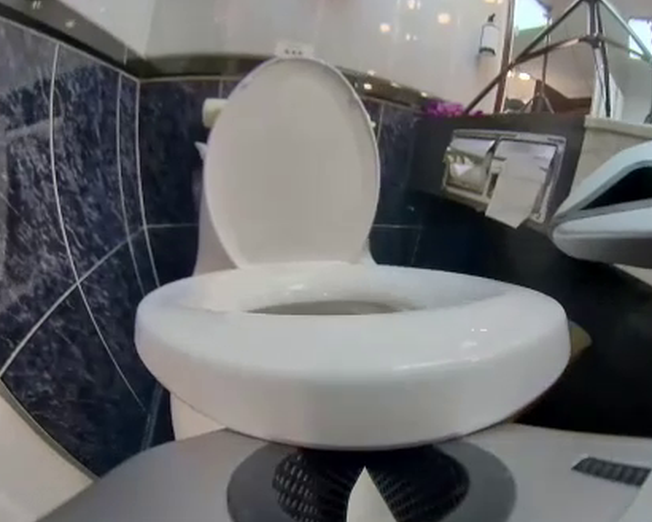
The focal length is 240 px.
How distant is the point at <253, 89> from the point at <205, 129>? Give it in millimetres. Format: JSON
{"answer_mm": 250}
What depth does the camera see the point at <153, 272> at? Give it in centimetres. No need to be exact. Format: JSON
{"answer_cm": 70}
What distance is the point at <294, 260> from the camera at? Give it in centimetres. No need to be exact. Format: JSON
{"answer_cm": 50}
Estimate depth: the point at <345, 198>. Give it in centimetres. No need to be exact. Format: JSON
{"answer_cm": 51}
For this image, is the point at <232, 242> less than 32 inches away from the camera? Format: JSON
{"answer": true}
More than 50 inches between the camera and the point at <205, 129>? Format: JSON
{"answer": false}
